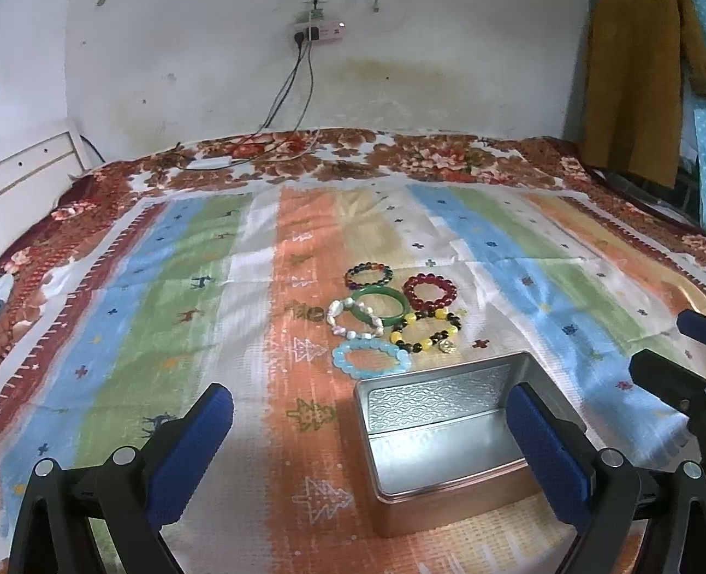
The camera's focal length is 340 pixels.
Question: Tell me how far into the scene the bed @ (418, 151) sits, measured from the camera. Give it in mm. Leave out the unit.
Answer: 1022

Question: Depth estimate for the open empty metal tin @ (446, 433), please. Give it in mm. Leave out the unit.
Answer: 251

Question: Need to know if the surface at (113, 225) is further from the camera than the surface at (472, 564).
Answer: yes

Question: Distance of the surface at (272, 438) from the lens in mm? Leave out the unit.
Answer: 246

